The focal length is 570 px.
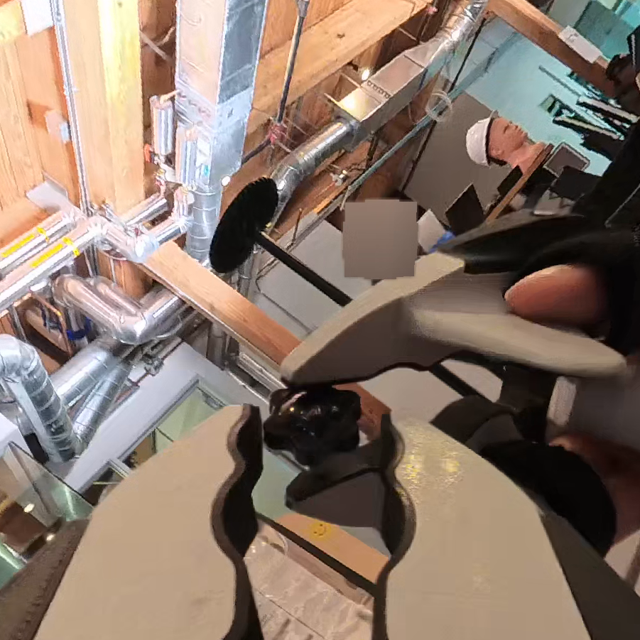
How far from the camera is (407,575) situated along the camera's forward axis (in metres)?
0.08

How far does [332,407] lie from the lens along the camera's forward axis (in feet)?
0.43

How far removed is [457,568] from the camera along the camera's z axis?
7.7cm

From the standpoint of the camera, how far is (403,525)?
90mm

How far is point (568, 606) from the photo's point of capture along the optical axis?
70mm

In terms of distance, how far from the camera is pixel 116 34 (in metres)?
2.77
